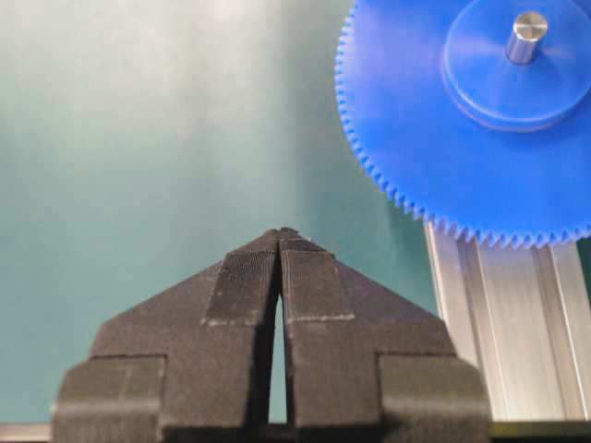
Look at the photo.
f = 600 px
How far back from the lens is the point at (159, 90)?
About 329 millimeters.

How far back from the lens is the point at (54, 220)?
About 323 millimeters.

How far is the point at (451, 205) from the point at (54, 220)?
About 209 millimeters.

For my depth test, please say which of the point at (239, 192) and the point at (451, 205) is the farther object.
The point at (239, 192).

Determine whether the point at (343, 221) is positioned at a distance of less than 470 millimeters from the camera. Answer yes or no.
Yes.

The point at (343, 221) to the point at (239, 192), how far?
About 55 millimeters.

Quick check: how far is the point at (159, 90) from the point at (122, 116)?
About 25 millimeters.

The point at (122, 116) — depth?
About 329 millimeters.

